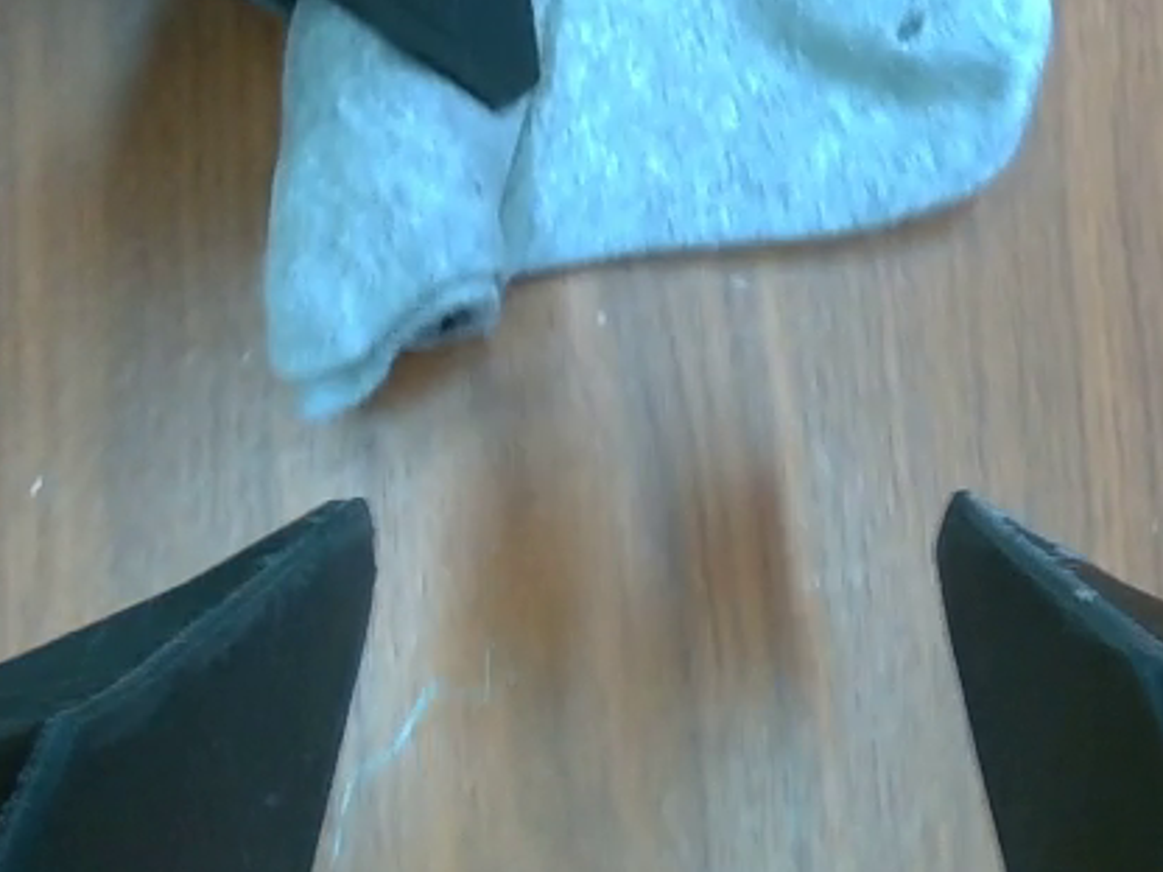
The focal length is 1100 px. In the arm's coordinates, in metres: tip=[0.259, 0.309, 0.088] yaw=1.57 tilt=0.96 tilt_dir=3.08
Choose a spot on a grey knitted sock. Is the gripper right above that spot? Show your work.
Grey knitted sock: pixel (798, 32)
Where the gripper would land: (626, 509)
Error right in the picture ~ 0.033 m
Error up in the picture ~ 0.094 m
Picture right, in the arm's axes = (cos(yaw), sin(yaw)) = (cos(1.57), sin(1.57)) = (0.001, 1.000)
Picture up, in the arm's axes = (-sin(yaw), cos(yaw)) = (-1.000, 0.001)
Move = error right * picture right + error up * picture up = 0.033 * (0.001, 1.000) + 0.094 * (-1.000, 0.001) = (-0.094, 0.033) m
Goal = tip + move = (0.259, 0.309) + (-0.094, 0.033) = (0.165, 0.342) m
Distance to move = sqrt((-0.094)**2 + 0.033**2) = 0.100 m
Lined up (within 0.02 m)? 0.100 >= 0.02, so no
